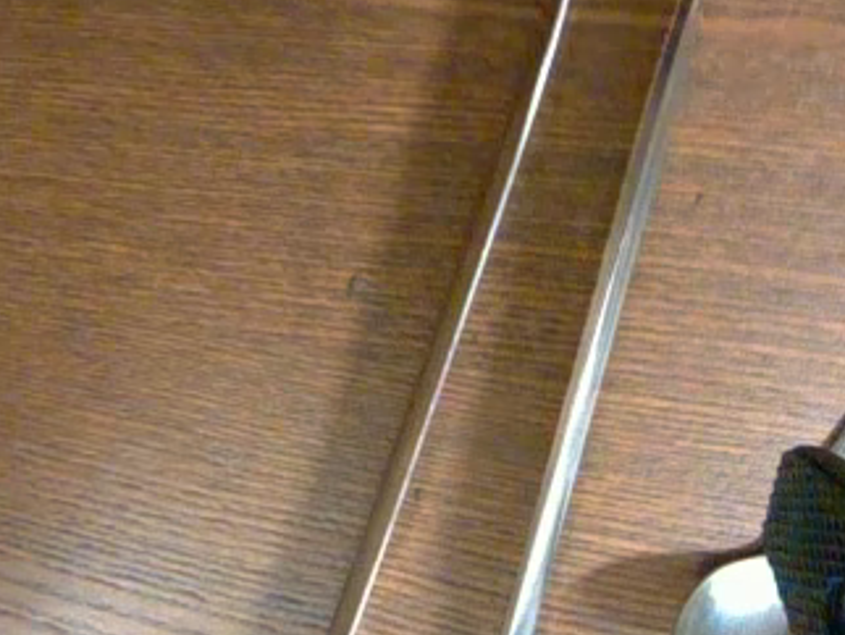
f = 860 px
gripper right or left of the small spoon near <730, 631>?
left

In the camera frame, which vertical direction should the end effector take to avoid the small spoon near <730, 631>: down or up?
up

